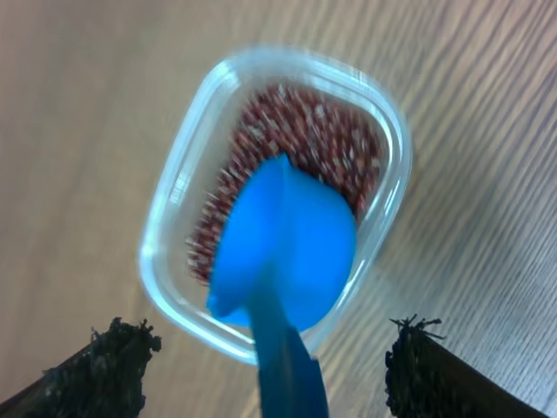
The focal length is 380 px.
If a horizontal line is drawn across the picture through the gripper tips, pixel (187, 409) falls below it.
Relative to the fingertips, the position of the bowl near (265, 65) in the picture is higher.
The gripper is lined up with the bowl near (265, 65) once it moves 0.00 m left and 0.06 m up.
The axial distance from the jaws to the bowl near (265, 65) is 0.13 m.
